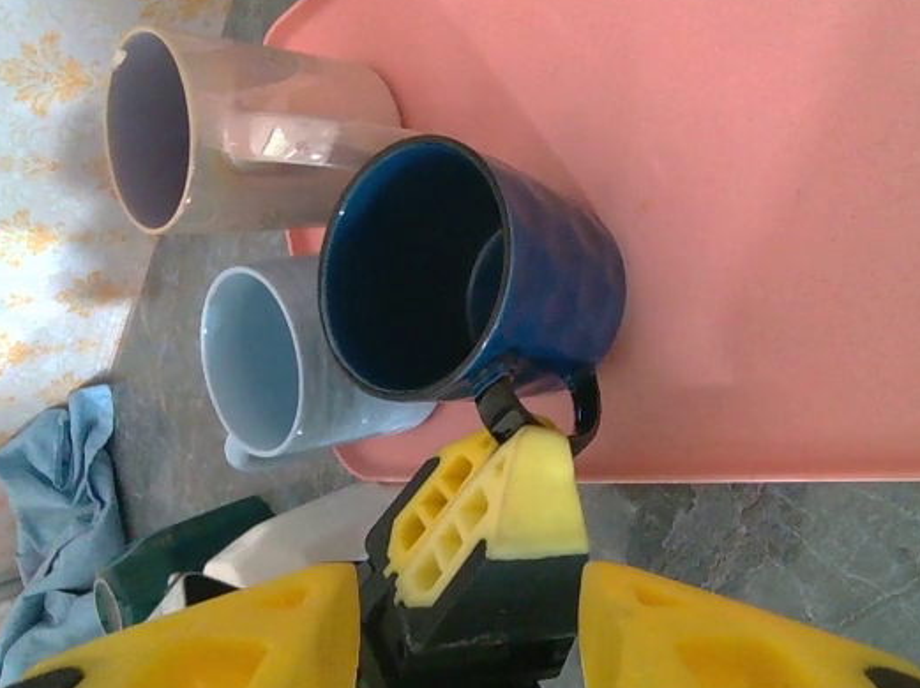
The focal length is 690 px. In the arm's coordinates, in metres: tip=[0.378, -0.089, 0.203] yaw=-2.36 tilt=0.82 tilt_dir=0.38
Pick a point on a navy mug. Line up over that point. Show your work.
Navy mug: at (470, 283)
Spot straight below the gripper: (868, 379)
Offset right in the picture ≈ -0.153 m
Offset up in the picture ≈ 0.023 m
Picture right, in the arm's axes = (cos(yaw), sin(yaw)) = (cos(-2.36), sin(-2.36)) = (-0.710, -0.704)
Picture up, in the arm's axes = (-sin(yaw), cos(yaw)) = (0.704, -0.710)
Move = offset right · picture right + offset up · picture up = -0.153 · (-0.710, -0.704) + 0.023 · (0.704, -0.710) = (0.125, 0.091) m
Target = tip + move = (0.378, -0.089) + (0.125, 0.091) = (0.503, 0.002) m
Length of the move = √(0.125² + 0.091²) = 0.155 m
Lined up before the move (within 0.02 m)? 0.155 ≥ 0.02, so no
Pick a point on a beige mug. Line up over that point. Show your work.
Beige mug: at (235, 136)
Spot straight below the gripper: (868, 379)
Offset right in the picture ≈ -0.200 m
Offset up in the picture ≈ 0.083 m
Picture right, in the arm's axes = (cos(yaw), sin(yaw)) = (cos(-2.36), sin(-2.36)) = (-0.710, -0.704)
Picture up, in the arm's axes = (-sin(yaw), cos(yaw)) = (0.704, -0.710)
Move = offset right · picture right + offset up · picture up = -0.200 · (-0.710, -0.704) + 0.083 · (0.704, -0.710) = (0.200, 0.082) m
Target = tip + move = (0.378, -0.089) + (0.200, 0.082) = (0.578, -0.007) m
Length of the move = √(0.200² + 0.082²) = 0.216 m
Lined up before the move (within 0.02 m)? 0.216 ≥ 0.02, so no
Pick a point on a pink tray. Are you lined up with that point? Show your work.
Pink tray: at (781, 101)
Spot straight below the gripper: (868, 379)
Offset right in the picture ≈ -0.032 m
Offset up in the picture ≈ 0.090 m
Picture right, in the arm's axes = (cos(yaw), sin(yaw)) = (cos(-2.36), sin(-2.36)) = (-0.710, -0.704)
Picture up, in the arm's axes = (-sin(yaw), cos(yaw)) = (0.704, -0.710)
Move = offset right · picture right + offset up · picture up = -0.032 · (-0.710, -0.704) + 0.090 · (0.704, -0.710) = (0.086, -0.041) m
Target = tip + move = (0.378, -0.089) + (0.086, -0.041) = (0.464, -0.130) m
Length of the move = √(0.086² + (-0.041)²) = 0.095 m
Lined up (within 0.02 m)? 0.095 ≥ 0.02, so no
